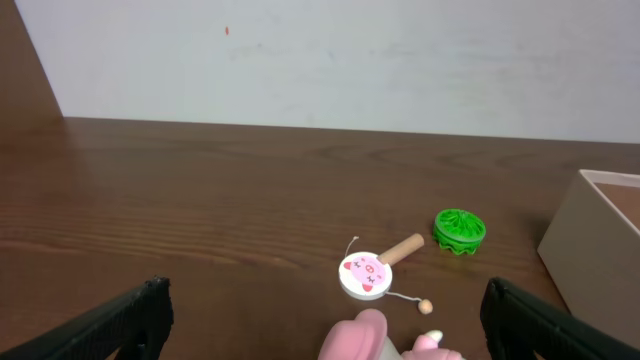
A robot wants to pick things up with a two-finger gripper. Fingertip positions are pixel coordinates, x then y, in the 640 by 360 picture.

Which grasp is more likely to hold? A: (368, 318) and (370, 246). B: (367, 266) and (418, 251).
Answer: A

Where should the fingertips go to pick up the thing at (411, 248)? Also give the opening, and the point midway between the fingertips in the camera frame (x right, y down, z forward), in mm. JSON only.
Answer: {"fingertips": [[369, 312], [378, 247]], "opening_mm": 81, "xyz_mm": [48, 91, 309]}

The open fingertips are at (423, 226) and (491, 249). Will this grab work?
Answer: Yes

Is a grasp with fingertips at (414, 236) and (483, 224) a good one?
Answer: Yes

